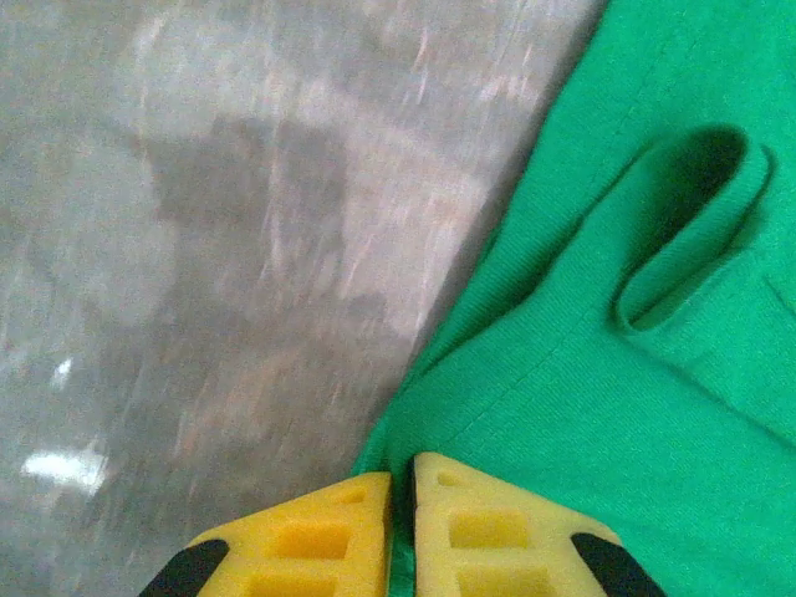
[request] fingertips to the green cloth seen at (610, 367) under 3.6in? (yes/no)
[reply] yes
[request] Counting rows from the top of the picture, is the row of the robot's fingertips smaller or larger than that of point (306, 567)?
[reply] smaller
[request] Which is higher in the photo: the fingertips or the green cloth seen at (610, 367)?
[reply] the green cloth seen at (610, 367)
